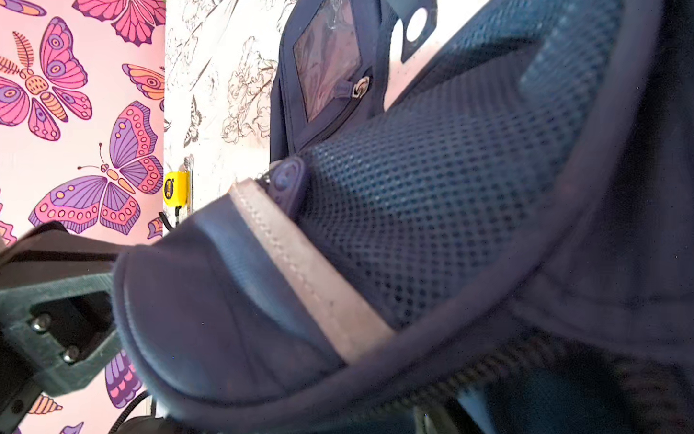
| the point at 124,122 depth estimate | 63 centimetres. |
| deeper object, the point at 524,79 vs the point at 89,333 | The point at 89,333. |
| estimated depth of the point at 289,91 | 29 centimetres. |
| closer to camera (the point at 100,362 vs the point at 256,9) | The point at 100,362. |
